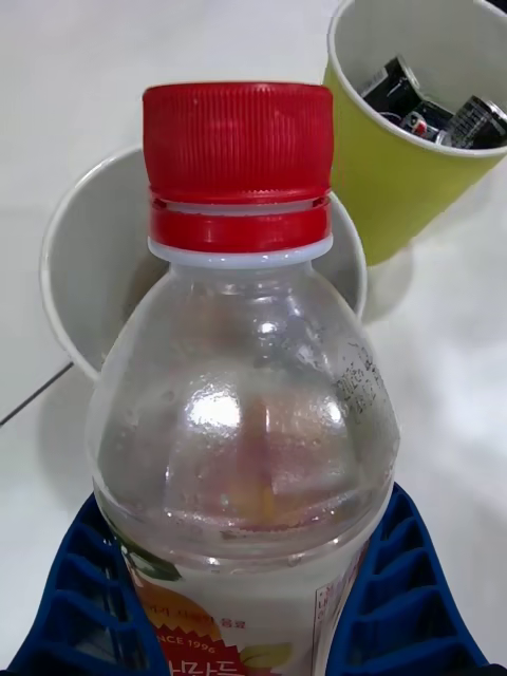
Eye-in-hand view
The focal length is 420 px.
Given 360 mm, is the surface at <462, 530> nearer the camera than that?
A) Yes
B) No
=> B
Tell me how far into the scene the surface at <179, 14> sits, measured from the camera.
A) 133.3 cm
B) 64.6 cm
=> B
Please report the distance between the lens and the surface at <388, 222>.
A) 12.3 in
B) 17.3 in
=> B
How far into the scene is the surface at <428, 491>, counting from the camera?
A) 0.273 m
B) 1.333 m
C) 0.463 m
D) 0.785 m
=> C
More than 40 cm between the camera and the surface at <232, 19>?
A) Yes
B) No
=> A
